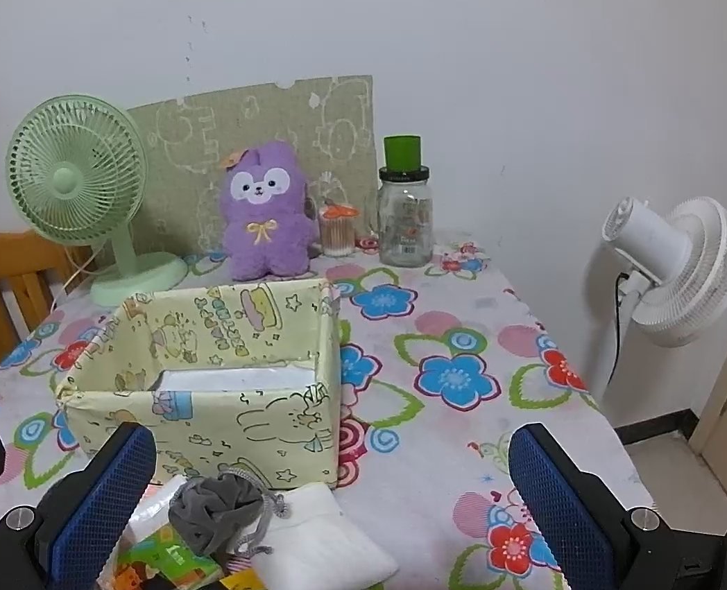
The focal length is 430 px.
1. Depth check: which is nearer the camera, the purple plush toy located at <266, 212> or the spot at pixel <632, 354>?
the purple plush toy located at <266, 212>
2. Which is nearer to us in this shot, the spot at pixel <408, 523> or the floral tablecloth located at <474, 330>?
the spot at pixel <408, 523>
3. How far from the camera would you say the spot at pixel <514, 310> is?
50.1 cm
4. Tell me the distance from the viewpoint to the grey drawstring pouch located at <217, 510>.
20.8 cm
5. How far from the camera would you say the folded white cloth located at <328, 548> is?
21.6 cm
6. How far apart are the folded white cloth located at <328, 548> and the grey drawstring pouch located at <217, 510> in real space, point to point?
6.8 cm
